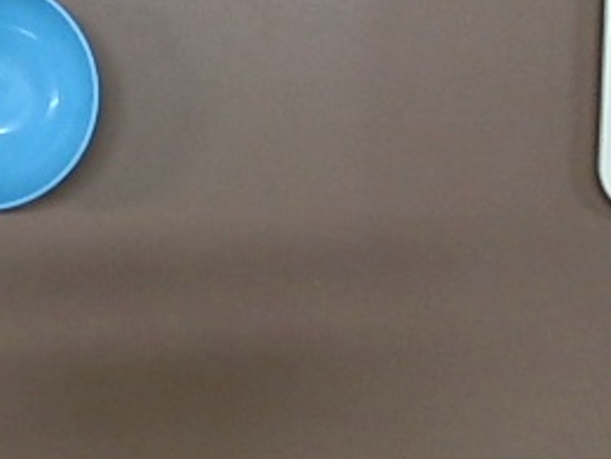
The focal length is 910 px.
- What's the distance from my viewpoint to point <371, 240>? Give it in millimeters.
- about 585 millimeters
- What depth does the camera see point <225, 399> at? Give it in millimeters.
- about 589 millimeters
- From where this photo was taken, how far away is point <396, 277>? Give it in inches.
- about 23.3 inches
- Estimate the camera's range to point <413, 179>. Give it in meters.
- about 0.583 meters
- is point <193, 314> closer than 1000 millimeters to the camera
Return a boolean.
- true
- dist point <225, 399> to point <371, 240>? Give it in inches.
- about 5.4 inches
